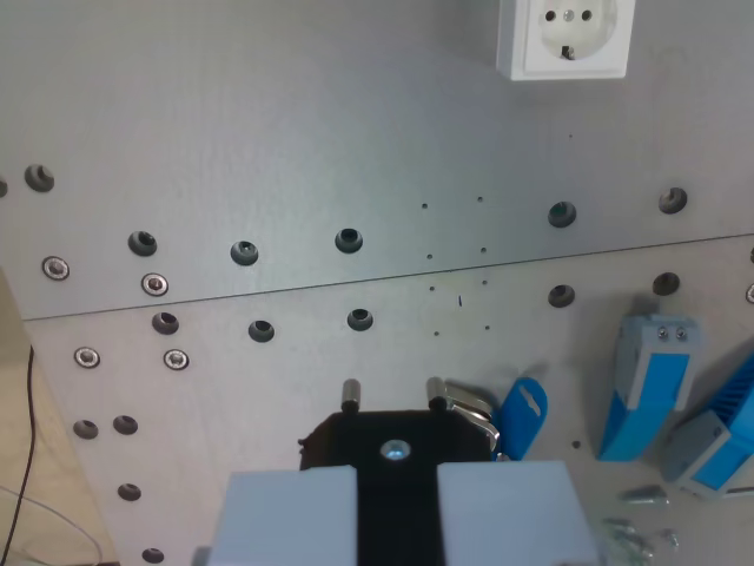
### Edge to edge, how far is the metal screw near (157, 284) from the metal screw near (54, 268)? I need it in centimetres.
4.8 cm

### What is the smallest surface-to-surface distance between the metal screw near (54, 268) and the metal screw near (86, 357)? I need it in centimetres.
5.5 cm

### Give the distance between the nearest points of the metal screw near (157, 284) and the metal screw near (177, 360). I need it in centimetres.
4.5 cm

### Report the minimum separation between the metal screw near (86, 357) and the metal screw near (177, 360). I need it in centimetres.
4.4 cm

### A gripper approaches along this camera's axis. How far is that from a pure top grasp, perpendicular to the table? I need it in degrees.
27°

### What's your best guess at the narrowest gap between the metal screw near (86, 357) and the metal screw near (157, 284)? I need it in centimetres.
6.4 cm

